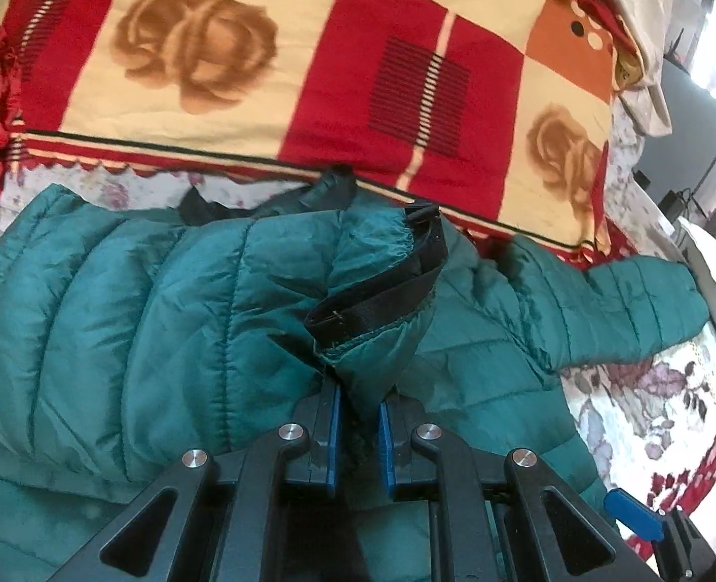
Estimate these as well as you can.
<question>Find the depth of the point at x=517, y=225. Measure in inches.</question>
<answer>14.7 in</answer>
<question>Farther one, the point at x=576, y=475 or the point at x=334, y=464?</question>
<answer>the point at x=576, y=475</answer>
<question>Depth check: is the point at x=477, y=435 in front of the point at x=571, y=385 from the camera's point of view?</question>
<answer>yep</answer>
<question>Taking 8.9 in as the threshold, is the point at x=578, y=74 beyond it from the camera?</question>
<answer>yep</answer>
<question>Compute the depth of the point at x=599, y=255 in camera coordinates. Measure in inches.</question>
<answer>14.3 in</answer>
